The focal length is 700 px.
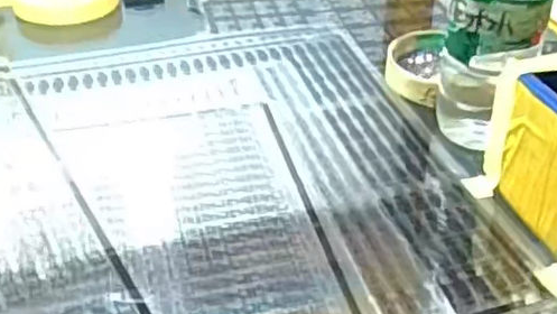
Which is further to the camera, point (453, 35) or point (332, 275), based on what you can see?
point (453, 35)

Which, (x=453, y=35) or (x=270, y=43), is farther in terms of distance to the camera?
(x=270, y=43)

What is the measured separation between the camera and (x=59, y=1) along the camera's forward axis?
2.134ft

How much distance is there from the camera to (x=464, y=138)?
1.583 ft

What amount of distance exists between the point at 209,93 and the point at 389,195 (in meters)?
0.17

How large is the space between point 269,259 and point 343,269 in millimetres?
41

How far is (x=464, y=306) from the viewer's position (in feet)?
1.16

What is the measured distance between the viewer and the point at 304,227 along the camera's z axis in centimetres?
40.7

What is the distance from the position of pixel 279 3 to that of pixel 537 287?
410 mm

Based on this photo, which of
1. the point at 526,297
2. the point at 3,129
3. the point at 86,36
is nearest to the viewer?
the point at 526,297

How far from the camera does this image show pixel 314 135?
1.593 feet

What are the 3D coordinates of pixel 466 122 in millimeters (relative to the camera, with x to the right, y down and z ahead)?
(131, -24, 479)

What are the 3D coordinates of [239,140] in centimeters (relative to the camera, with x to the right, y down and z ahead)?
(-2.7, -1.1, 48.4)

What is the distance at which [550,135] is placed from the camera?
0.37 meters

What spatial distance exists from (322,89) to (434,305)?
0.760ft

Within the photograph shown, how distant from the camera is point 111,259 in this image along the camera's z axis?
0.38 meters

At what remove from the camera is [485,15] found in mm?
418

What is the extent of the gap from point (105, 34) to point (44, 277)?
36.2 cm

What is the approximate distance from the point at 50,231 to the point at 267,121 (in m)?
0.17

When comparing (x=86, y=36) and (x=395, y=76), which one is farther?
(x=86, y=36)

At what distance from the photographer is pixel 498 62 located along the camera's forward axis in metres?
0.42

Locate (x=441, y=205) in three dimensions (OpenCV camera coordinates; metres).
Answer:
(0.100, 0.030, 0.422)

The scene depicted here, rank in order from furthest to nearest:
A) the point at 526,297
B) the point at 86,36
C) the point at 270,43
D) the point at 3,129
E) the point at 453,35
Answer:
the point at 86,36, the point at 270,43, the point at 3,129, the point at 453,35, the point at 526,297
